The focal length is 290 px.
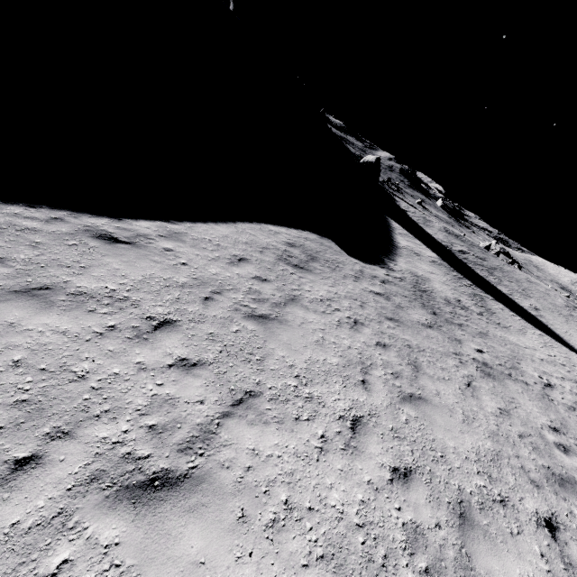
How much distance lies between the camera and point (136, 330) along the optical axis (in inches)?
206

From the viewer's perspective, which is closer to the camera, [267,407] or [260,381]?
[267,407]

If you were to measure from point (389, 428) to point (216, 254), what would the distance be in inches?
254

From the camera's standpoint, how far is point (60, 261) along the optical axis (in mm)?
5891

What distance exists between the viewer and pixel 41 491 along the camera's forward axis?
301 centimetres

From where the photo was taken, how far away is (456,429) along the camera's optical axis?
6734 millimetres

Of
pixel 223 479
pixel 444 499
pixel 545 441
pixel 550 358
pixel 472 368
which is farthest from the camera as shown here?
pixel 550 358

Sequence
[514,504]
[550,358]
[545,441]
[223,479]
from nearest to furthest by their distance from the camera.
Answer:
1. [223,479]
2. [514,504]
3. [545,441]
4. [550,358]

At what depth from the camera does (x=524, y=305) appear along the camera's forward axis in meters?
24.9

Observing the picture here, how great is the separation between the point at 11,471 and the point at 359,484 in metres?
4.40

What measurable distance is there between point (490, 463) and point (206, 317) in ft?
22.7

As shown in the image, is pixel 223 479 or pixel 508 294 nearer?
pixel 223 479

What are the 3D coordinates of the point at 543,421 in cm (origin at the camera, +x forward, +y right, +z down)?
(930, 821, 429)

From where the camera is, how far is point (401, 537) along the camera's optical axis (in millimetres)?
4047

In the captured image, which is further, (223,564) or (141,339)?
(141,339)

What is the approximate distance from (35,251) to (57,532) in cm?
520

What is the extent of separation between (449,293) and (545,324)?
1048 cm

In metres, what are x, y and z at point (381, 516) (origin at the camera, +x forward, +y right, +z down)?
(4.18, 1.35, 3.30)

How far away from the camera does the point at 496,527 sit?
16.1 feet

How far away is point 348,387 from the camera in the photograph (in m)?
6.30

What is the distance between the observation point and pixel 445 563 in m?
4.02

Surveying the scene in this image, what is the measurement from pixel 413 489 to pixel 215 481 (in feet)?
11.0

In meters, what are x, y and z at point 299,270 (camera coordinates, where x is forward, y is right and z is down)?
(10.65, 0.42, -0.68)
